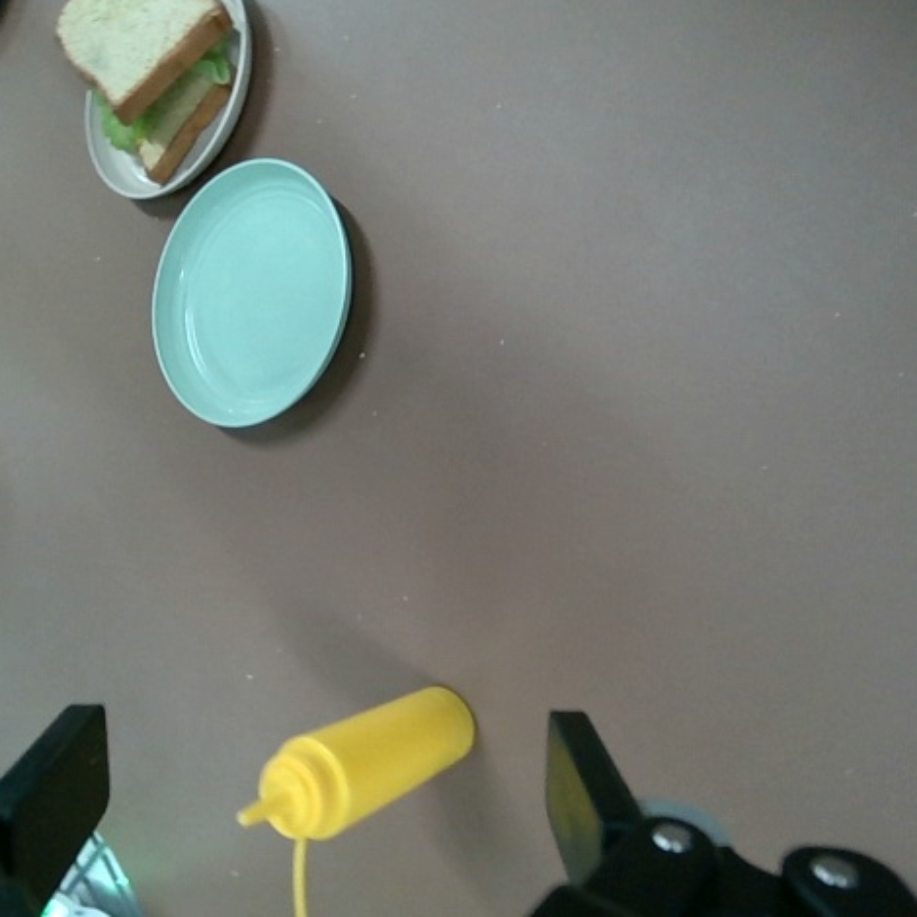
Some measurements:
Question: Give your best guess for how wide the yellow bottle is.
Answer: 4.7cm

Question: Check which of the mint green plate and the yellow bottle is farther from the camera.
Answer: the mint green plate

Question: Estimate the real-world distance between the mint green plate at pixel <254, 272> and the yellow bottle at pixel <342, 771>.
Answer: 37.4cm

